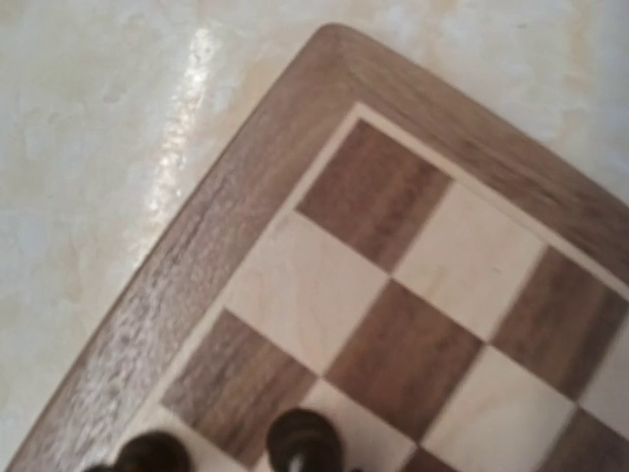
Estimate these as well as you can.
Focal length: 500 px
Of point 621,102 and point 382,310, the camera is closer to point 382,310.
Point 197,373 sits 4.9 in from the camera.
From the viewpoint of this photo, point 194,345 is 4.9 in away.
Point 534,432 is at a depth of 4.6 in.
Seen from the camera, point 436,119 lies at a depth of 5.1 in.
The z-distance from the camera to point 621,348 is 4.7 in.
